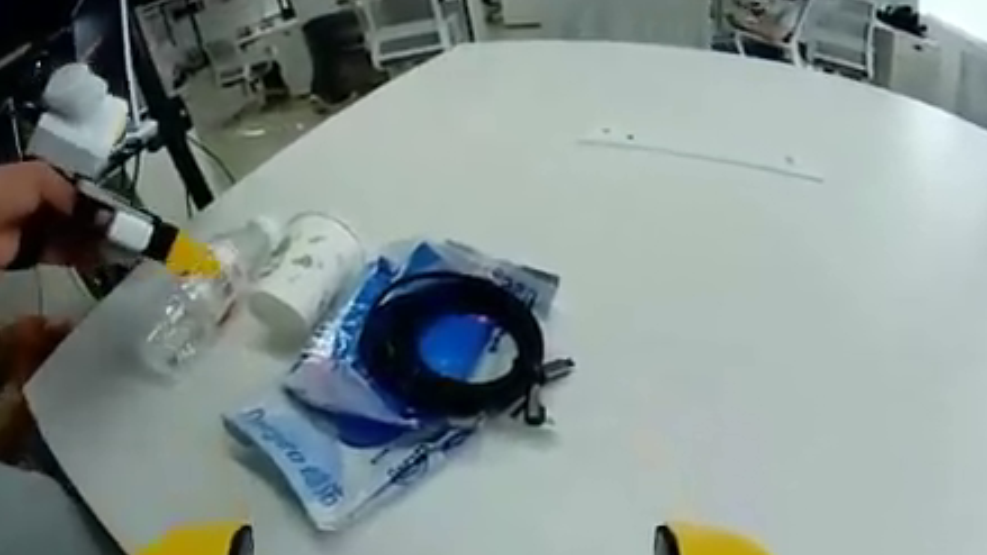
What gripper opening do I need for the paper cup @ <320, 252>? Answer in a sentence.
Measured across, the paper cup @ <320, 252> comes to 5.5 centimetres.
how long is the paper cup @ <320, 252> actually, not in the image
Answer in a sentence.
The real-world length of the paper cup @ <320, 252> comes to approximately 9.2 centimetres.
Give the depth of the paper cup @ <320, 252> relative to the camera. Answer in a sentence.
The estimated depth of the paper cup @ <320, 252> from the camera is 33.5 centimetres.
